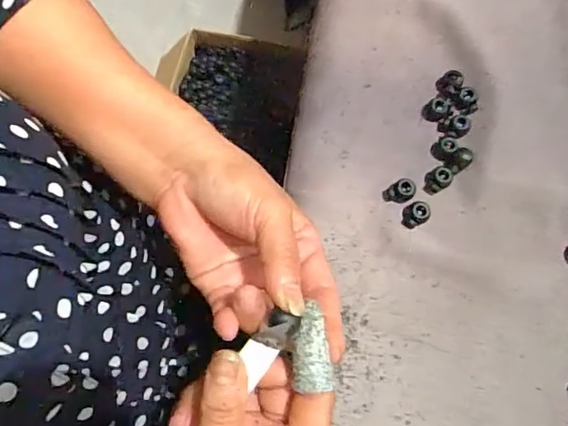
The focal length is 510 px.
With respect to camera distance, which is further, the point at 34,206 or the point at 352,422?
the point at 352,422

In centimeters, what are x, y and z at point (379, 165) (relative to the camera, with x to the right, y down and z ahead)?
(6.9, -3.4, 36.8)

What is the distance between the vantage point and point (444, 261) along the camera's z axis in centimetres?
34.8

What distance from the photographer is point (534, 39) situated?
401 mm

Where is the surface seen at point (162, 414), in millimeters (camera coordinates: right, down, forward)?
(-82, 137, 346)

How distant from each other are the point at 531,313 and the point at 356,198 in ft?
0.45

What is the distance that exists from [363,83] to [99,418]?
285 millimetres

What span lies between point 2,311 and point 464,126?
316mm

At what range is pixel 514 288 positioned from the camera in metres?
0.34

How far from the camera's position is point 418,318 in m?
0.34

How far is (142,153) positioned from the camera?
29.1 cm

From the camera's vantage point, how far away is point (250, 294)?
10.22 inches

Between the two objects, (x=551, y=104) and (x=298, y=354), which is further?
(x=551, y=104)

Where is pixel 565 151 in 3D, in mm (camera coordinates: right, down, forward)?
(202, -44, 366)

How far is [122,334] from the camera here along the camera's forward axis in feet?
0.99

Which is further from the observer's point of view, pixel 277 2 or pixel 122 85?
pixel 277 2

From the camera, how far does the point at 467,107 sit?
37.6 centimetres

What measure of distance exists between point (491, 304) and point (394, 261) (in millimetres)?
69

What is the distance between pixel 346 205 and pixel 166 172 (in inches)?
5.23

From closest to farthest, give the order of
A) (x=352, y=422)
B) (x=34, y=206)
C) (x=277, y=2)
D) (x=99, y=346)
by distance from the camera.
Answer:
(x=34, y=206) < (x=99, y=346) < (x=352, y=422) < (x=277, y=2)

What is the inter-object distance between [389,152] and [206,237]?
0.16 metres

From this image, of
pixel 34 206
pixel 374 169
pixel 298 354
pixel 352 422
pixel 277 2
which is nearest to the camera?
pixel 34 206

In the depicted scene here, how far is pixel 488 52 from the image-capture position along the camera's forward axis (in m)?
0.39
